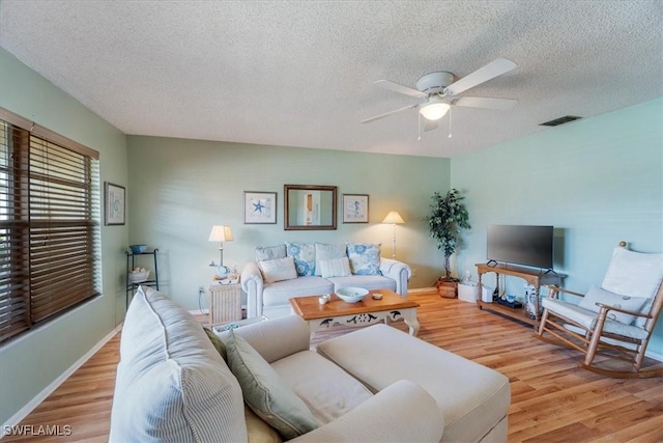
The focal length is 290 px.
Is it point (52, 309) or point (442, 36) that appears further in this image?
point (52, 309)

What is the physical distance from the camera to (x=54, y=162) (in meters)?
2.33

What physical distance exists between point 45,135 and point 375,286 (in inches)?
134

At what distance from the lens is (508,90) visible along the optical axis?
2.43 m

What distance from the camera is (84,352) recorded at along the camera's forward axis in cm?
256

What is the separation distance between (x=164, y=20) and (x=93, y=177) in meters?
2.11

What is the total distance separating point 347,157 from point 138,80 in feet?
9.65

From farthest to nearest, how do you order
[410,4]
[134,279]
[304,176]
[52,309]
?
[304,176], [134,279], [52,309], [410,4]

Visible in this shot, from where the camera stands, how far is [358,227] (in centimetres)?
466

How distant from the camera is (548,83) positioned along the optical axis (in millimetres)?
2301

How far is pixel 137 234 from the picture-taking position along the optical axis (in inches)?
146

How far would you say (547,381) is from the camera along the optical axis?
226 cm

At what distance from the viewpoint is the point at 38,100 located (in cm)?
209

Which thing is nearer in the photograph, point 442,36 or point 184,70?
point 442,36

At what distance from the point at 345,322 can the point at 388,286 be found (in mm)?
1305

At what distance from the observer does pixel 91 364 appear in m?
2.51

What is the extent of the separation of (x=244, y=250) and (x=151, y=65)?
2.57 metres

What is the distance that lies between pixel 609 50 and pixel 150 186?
4610 mm

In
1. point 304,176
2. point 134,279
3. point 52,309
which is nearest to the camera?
point 52,309

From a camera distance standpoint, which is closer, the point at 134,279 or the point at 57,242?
the point at 57,242

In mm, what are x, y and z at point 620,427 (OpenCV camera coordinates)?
(1784, 1275, 1772)

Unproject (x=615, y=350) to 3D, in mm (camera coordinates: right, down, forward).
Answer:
(2432, 1099, 2451)

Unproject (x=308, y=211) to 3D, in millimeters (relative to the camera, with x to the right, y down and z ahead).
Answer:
(-357, -159, 4387)
